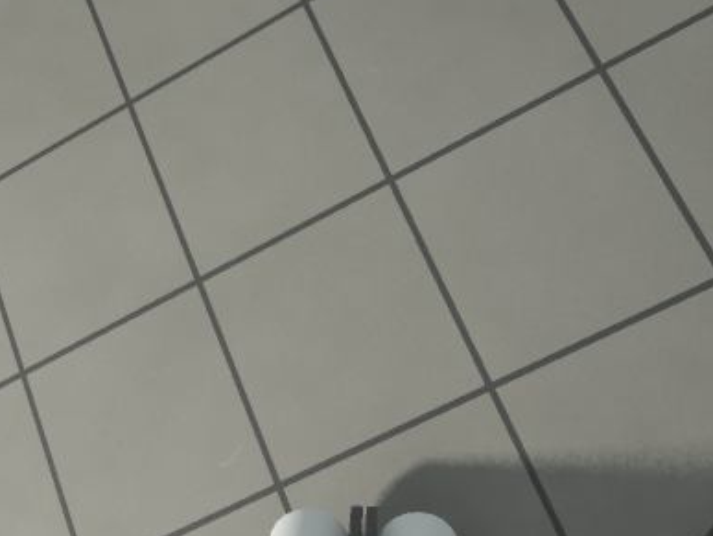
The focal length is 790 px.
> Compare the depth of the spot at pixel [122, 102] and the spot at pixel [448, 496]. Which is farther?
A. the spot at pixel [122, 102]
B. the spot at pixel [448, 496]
A.
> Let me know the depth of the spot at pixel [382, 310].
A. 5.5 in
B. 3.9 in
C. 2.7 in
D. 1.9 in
A.
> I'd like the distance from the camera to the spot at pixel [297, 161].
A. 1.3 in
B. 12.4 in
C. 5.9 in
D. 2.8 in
C.
